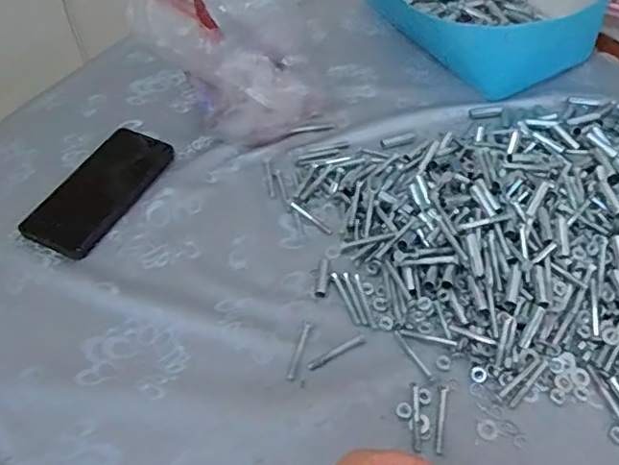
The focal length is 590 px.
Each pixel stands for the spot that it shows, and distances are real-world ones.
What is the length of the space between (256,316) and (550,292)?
10.47 inches

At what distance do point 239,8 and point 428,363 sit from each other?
1.304ft

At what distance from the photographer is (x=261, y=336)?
1.700 ft

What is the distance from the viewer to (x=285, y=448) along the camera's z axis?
1.504 ft

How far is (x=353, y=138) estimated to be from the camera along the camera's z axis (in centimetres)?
68.0

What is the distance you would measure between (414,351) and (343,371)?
65 millimetres

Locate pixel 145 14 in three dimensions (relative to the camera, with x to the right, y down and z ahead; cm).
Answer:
(-14.4, -19.1, 52.2)

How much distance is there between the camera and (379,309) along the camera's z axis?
534 millimetres

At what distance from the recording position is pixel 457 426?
0.47m

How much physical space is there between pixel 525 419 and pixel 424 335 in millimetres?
106

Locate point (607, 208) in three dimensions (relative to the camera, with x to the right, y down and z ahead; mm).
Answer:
(288, -23, 555)

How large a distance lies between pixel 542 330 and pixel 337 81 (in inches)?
16.08

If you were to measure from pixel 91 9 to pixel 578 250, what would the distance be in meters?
1.22

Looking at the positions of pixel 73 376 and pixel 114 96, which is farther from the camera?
pixel 114 96

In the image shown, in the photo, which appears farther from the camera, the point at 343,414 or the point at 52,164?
the point at 52,164

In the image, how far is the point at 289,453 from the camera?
456 mm

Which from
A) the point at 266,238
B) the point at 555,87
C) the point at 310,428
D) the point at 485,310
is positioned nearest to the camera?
the point at 310,428

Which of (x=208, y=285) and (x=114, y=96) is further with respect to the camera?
(x=114, y=96)

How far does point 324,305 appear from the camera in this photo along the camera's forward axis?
53.7 centimetres

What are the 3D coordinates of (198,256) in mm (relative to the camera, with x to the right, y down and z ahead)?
(-108, 24, 574)

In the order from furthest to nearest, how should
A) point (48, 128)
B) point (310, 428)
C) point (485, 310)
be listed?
point (48, 128)
point (485, 310)
point (310, 428)

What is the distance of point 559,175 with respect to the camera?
1.925 ft

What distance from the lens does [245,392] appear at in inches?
19.05
